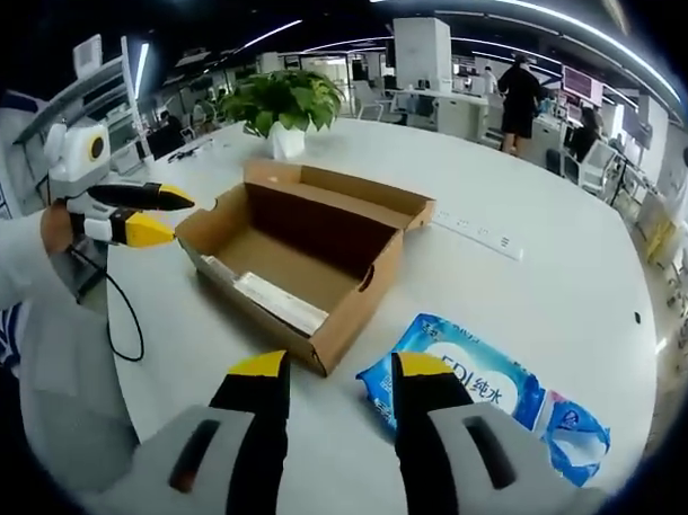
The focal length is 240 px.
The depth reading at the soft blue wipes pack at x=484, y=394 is 15.8 cm.
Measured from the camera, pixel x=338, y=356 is 22.5 cm away.
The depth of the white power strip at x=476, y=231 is 37.1 cm.
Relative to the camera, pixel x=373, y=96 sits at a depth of 275.2 cm.
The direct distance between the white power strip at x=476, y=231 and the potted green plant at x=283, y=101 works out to 56.9 cm.
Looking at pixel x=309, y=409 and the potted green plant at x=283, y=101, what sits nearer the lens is pixel x=309, y=409.
